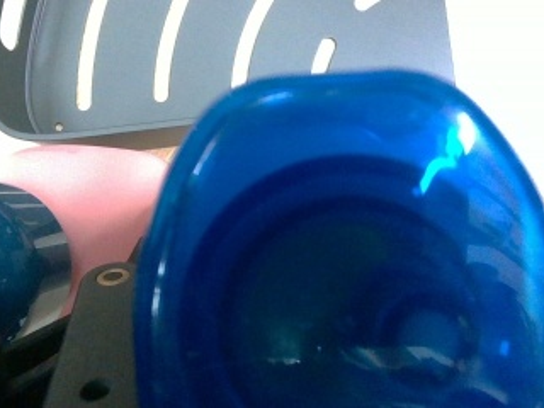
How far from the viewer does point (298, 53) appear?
0.194 m

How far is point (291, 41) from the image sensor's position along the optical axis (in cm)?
19.4

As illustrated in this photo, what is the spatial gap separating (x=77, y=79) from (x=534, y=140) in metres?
0.241

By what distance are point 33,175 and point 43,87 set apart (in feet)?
0.414

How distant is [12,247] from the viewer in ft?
0.201

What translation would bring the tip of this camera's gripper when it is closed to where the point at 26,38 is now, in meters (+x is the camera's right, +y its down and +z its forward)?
(-0.123, -0.092, 0.061)

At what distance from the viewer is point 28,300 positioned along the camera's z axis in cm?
5.2

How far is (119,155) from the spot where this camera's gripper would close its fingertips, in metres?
0.048

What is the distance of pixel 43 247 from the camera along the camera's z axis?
2.70 inches

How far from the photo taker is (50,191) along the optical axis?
0.083 meters

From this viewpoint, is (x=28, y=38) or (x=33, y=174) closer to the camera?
(x=33, y=174)

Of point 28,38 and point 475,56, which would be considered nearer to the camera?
point 28,38

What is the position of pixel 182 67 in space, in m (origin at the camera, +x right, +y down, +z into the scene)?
(-0.047, -0.072, 0.189)

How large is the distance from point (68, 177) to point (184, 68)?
11.8 cm

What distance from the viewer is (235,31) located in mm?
192

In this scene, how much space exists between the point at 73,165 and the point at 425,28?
18.8 centimetres

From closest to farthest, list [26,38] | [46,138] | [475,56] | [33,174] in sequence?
1. [33,174]
2. [46,138]
3. [26,38]
4. [475,56]

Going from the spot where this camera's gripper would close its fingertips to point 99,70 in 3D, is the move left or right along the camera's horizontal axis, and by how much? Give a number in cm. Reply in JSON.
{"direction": "left", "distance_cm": 8.9}

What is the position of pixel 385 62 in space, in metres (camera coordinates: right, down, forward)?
(0.058, -0.074, 0.197)

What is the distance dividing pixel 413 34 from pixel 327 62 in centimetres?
4.7

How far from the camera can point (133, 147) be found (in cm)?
17.5

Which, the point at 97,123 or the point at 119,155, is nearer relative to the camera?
the point at 119,155

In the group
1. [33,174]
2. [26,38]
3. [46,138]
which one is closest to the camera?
[33,174]

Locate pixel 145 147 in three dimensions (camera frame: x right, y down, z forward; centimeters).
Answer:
(-6.4, -2.9, 18.0)

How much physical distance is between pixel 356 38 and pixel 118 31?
12.5cm

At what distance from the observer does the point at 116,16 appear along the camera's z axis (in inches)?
7.33

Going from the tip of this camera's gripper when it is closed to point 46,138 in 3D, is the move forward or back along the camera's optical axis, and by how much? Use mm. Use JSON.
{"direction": "forward", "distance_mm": 32}
